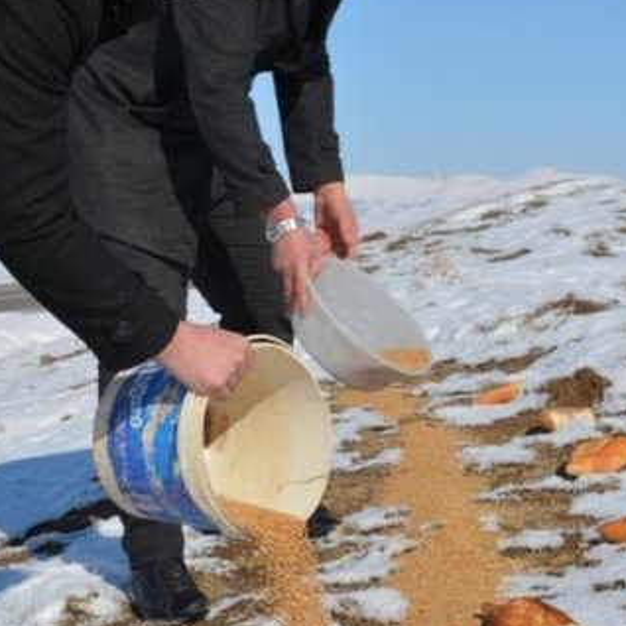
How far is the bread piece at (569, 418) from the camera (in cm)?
516.8
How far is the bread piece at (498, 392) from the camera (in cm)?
580.1
